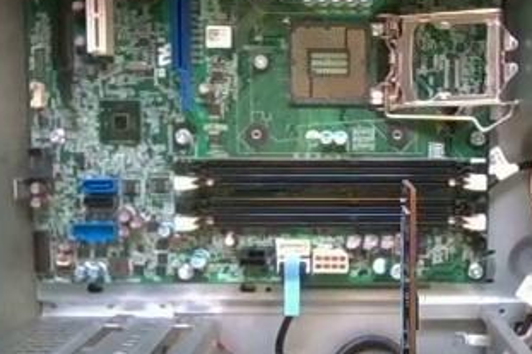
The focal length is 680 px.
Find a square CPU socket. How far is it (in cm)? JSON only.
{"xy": [327, 52], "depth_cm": 35.7}
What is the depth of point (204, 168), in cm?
35.0
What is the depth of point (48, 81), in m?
0.355
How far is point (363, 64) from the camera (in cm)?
35.6
